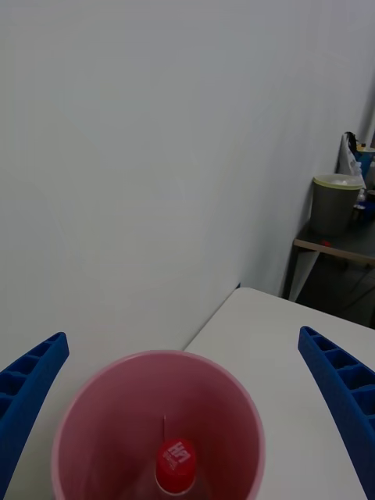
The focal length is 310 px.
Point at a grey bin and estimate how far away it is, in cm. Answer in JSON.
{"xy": [333, 201], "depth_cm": 129.8}
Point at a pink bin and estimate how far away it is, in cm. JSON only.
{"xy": [116, 424], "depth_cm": 31.6}
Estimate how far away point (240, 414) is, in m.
0.28
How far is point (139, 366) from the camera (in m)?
0.31
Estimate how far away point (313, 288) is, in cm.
222.9
